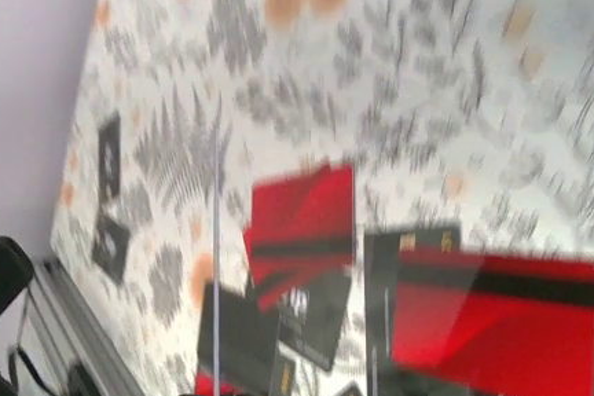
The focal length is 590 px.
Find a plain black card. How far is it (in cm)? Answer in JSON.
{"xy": [110, 234], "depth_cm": 56.2}
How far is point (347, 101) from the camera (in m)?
0.307
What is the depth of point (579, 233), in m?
0.204
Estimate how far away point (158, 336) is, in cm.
46.2
